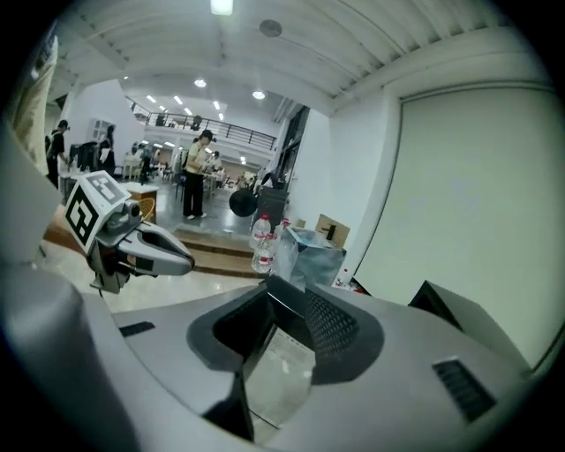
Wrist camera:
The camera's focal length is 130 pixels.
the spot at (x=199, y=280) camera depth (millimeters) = 1279
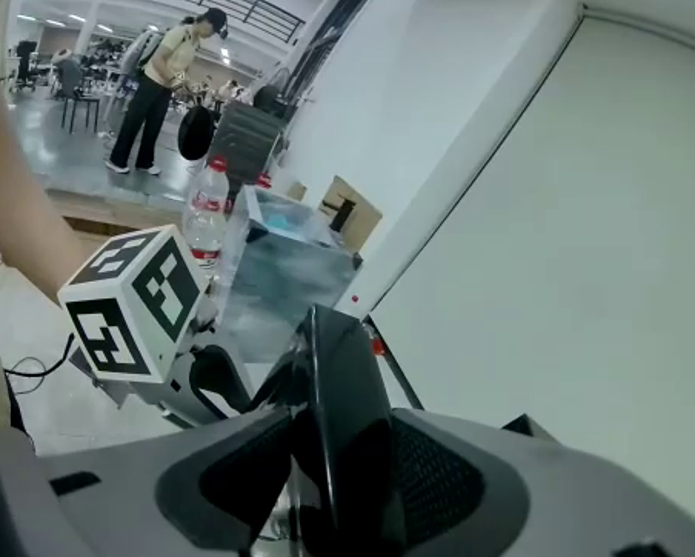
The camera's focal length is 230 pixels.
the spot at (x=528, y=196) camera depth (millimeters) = 743
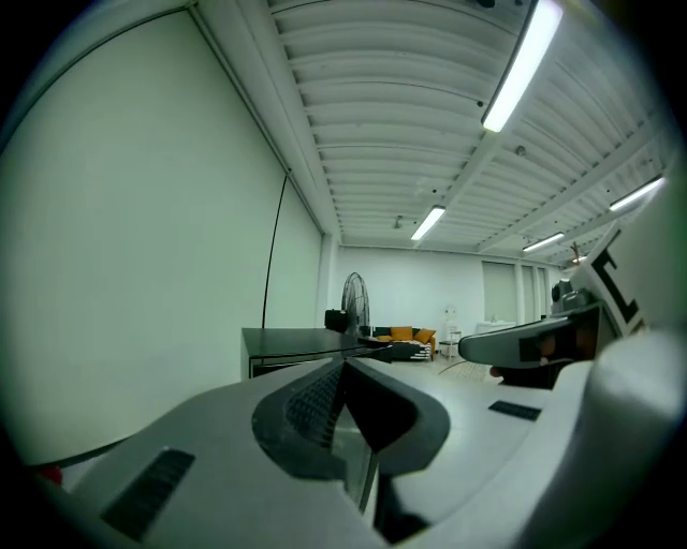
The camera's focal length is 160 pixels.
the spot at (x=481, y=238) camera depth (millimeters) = 3250
